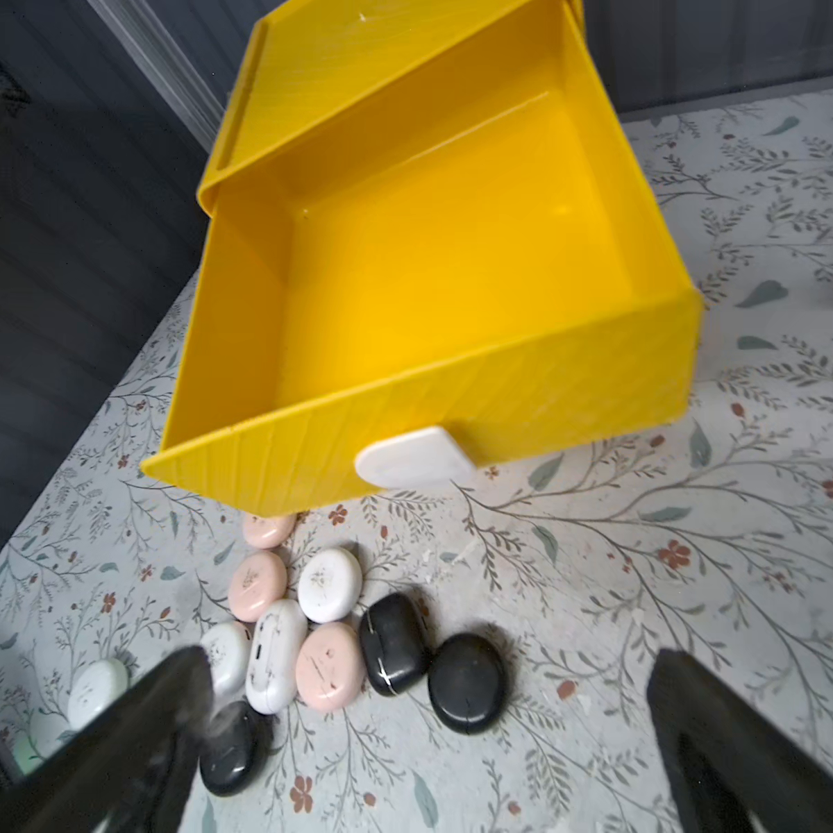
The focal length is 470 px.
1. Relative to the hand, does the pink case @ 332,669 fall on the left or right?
Hmm, left.
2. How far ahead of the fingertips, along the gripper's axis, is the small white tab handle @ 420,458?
The small white tab handle @ 420,458 is 6.9 centimetres ahead.
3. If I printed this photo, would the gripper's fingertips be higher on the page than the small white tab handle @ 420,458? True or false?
False.
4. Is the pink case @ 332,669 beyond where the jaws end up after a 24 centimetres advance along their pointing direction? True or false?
false
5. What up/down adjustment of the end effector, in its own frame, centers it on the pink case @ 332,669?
In the gripper's frame, the vertical correction needed to align with the pink case @ 332,669 is 19.1 centimetres down.
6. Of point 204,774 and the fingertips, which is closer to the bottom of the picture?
Point 204,774 is nearer the bottom of the picture than the fingertips.
